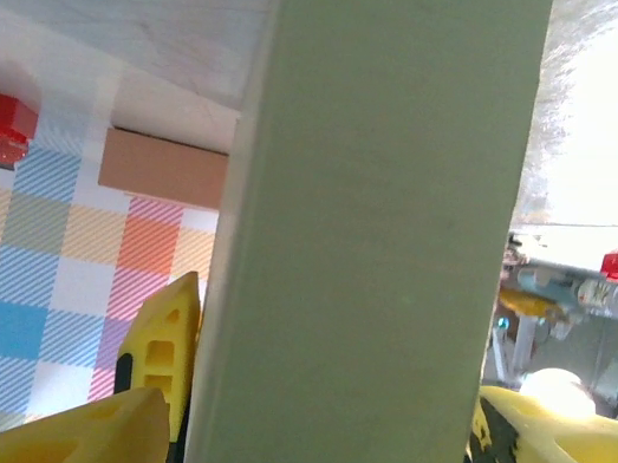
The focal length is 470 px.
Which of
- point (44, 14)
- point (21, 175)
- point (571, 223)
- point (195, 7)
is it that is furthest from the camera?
point (21, 175)

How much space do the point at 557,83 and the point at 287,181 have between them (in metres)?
0.08

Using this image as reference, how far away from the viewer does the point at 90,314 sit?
76.1 centimetres

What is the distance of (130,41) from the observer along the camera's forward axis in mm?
147

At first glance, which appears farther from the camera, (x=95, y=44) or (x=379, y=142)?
(x=95, y=44)

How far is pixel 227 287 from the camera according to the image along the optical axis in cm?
6.8

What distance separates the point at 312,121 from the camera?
66mm

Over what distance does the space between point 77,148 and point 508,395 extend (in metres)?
0.59

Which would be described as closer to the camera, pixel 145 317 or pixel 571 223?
pixel 145 317

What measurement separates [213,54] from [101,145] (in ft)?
1.24

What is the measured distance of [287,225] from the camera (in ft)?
0.22

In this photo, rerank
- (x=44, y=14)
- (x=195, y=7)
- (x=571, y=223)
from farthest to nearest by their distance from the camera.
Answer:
(x=571, y=223) → (x=44, y=14) → (x=195, y=7)

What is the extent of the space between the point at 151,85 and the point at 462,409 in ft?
0.58

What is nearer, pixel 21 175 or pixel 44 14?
pixel 44 14

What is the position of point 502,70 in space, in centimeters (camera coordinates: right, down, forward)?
(2.9, -2.4, 7.0)

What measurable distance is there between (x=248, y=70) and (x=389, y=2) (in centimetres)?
9.3

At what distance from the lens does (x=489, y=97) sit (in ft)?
0.23

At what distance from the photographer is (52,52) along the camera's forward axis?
0.583 feet

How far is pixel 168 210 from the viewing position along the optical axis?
78.6 centimetres

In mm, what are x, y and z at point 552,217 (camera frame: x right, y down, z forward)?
(167, -9, 317)

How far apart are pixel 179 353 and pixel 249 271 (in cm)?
12.7

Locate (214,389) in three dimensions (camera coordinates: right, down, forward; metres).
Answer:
(-0.014, 0.023, 0.067)

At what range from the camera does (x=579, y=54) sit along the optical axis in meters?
0.10
